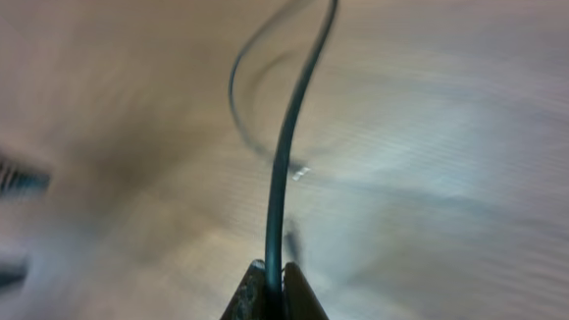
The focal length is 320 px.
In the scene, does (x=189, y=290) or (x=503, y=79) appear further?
(x=189, y=290)

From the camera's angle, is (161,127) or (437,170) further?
(161,127)

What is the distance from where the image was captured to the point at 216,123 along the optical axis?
0.39 meters

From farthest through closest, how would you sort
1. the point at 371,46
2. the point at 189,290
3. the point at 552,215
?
1. the point at 189,290
2. the point at 371,46
3. the point at 552,215

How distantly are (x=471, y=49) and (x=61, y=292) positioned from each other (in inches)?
23.24

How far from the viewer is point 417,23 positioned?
0.32m

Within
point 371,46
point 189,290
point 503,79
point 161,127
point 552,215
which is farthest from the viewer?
point 161,127

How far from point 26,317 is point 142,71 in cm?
39.8

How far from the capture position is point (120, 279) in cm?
41.0

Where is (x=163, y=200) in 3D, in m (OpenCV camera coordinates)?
(-0.153, 0.052, 0.401)

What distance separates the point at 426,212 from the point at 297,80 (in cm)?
19.1

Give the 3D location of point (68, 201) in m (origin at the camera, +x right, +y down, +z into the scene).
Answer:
(-0.314, 0.061, 0.456)

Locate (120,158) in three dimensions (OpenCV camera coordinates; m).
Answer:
(-0.225, -0.002, 0.432)

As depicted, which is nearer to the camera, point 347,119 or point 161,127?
point 347,119

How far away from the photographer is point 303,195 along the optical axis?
1.121ft

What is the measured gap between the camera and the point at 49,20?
51.6 cm

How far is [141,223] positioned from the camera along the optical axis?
40.8cm

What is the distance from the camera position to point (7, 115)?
1.721 ft

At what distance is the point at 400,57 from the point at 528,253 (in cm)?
21.2

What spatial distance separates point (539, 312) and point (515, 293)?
2.1 cm

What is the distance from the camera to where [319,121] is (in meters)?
0.35

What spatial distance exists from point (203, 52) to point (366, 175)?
0.837ft

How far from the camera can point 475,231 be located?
0.29 metres
